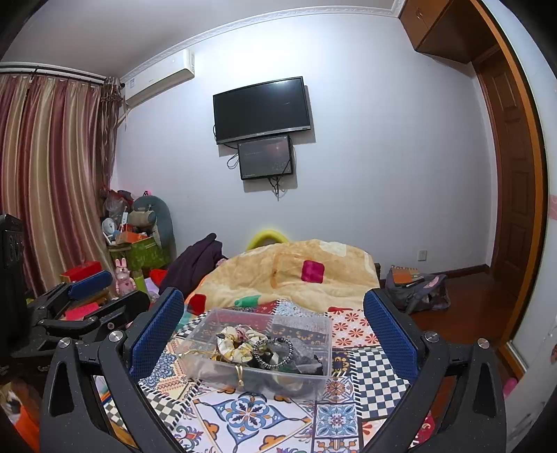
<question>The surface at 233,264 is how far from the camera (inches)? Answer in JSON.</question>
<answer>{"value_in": 37.0}</answer>
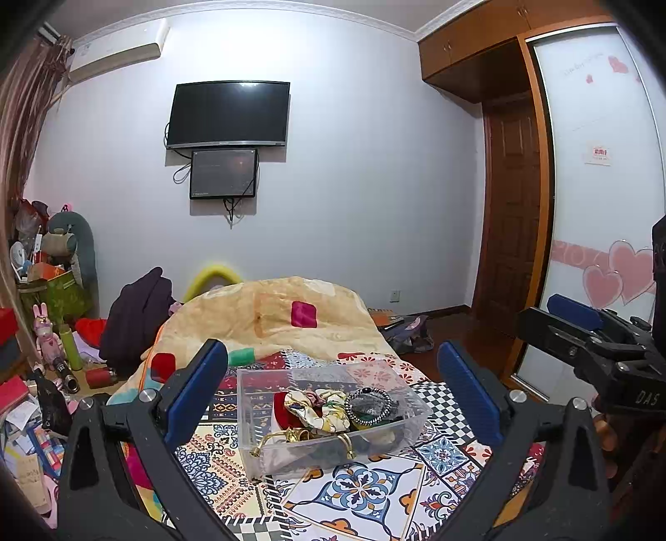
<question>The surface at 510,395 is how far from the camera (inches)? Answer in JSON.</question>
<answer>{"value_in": 2.5}</answer>
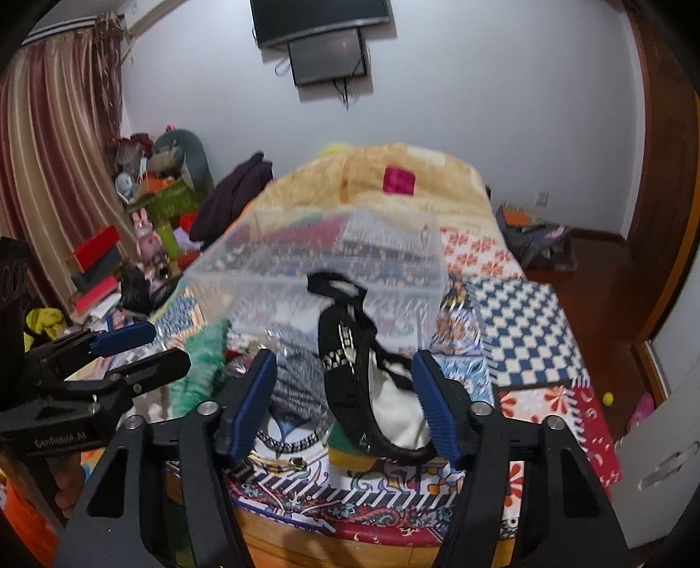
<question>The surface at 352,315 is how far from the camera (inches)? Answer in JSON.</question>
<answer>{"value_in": 6.7}</answer>
